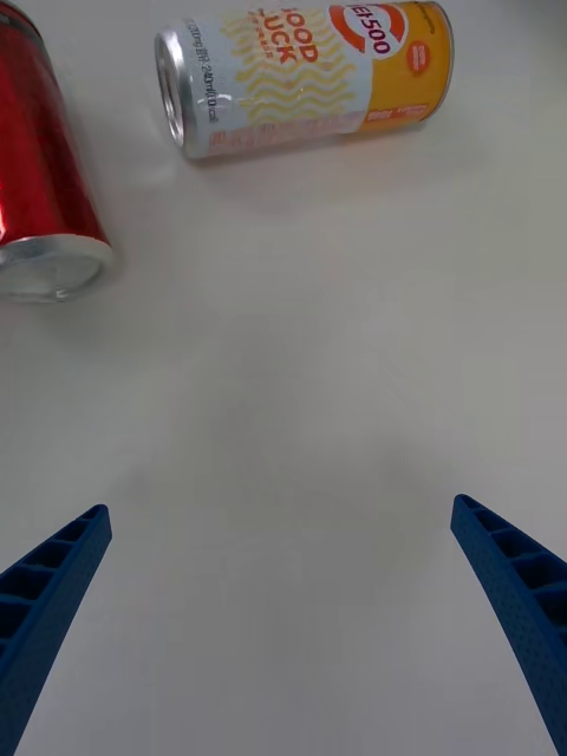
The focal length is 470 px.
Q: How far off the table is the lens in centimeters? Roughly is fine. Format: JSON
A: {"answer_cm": 22}
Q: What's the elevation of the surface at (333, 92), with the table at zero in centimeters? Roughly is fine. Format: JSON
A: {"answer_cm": 4}
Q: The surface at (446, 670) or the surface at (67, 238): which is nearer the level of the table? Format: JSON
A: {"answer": "surface at (446, 670)"}
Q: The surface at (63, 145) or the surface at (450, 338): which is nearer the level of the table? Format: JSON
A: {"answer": "surface at (450, 338)"}
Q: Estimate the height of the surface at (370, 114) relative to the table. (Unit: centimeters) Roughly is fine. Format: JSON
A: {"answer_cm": 3}
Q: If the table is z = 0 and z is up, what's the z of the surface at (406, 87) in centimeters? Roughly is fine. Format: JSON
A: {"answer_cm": 4}
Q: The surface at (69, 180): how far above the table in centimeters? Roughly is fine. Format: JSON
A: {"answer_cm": 5}
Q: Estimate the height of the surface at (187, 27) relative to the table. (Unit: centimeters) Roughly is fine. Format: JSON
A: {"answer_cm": 5}
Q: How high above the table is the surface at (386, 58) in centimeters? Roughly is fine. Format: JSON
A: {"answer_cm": 5}
